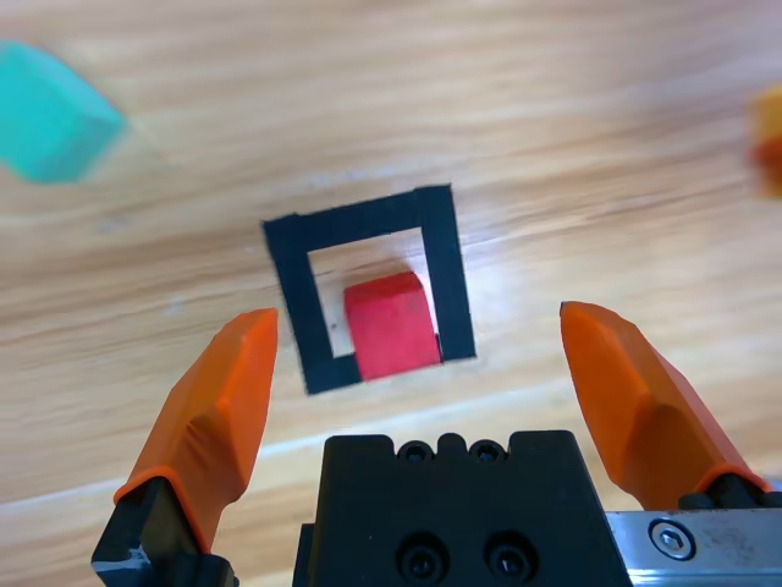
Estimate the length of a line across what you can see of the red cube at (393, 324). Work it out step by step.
Real size ≈ 3.9 cm
Edges: (353, 335), (431, 315)
Size in pixels = sqrt((431 - 353)^2 + (335 - 315)^2) = 81 px
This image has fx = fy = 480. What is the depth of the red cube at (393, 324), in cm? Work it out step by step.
Depth = focal length * real size / size in pixels = 480 * 3.9 / 81 = 23.1 cm
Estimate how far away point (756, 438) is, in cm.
32.0
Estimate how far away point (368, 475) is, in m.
0.072
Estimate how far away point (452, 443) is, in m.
0.082
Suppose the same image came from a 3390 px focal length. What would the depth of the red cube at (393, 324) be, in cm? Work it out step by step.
Depth = focal length * real size / size in pixels = 3390 * 3.9 / 81 = 163.2 cm
